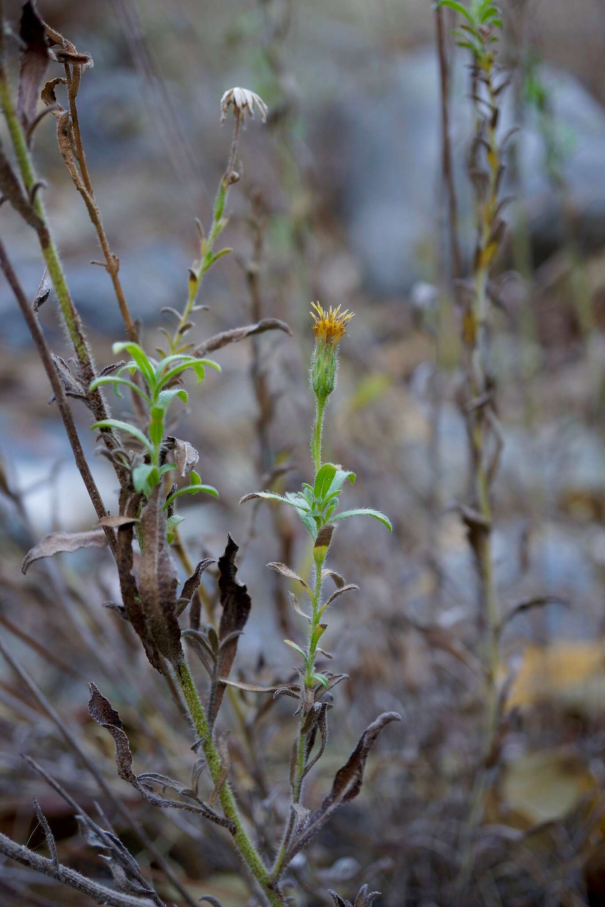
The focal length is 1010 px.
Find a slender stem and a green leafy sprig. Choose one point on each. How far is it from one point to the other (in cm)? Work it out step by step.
Slender stem: at (482, 452), depth ≈ 45.3 cm
Green leafy sprig: at (156, 411), depth ≈ 27.3 cm
Difference across the image ≈ 12.1 cm
Depth difference = 45.3 - 27.3 = 18.0 cm
Straight-line distance = √(difference across the image² + depth difference²) = √(12.1² + 18.0²) = 21.7 cm
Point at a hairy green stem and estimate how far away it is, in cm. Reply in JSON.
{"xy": [210, 238], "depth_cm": 32.1}
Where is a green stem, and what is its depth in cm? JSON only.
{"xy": [304, 717], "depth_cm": 29.6}
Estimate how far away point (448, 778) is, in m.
0.613
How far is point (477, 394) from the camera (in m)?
0.445
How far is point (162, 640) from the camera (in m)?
0.276
